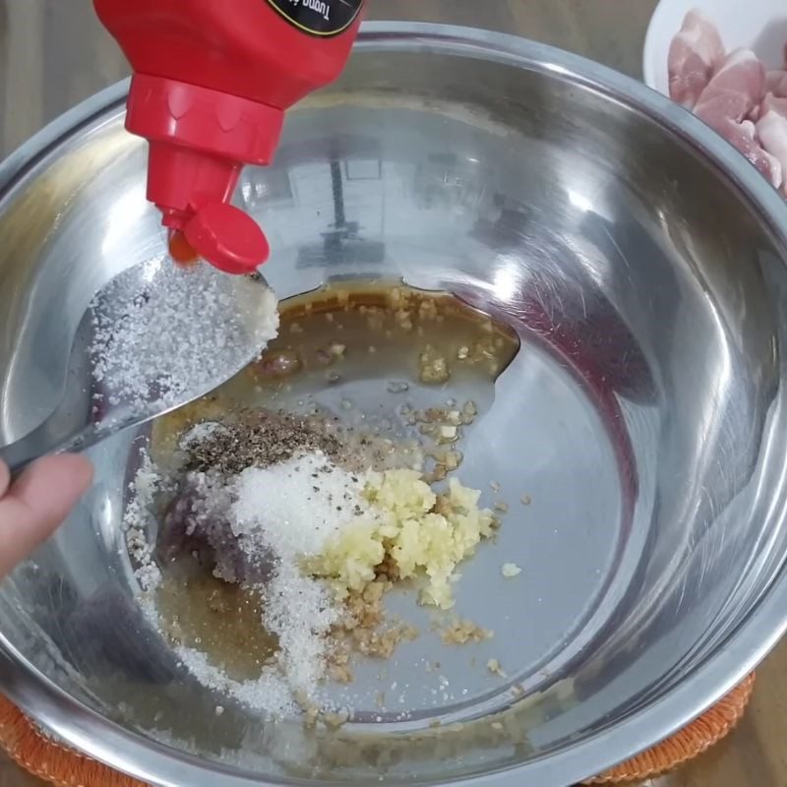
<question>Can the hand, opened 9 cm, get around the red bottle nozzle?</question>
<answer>yes</answer>
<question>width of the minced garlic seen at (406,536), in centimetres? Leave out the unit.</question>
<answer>6.5</answer>
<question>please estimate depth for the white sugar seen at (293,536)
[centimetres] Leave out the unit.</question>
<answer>46.2</answer>
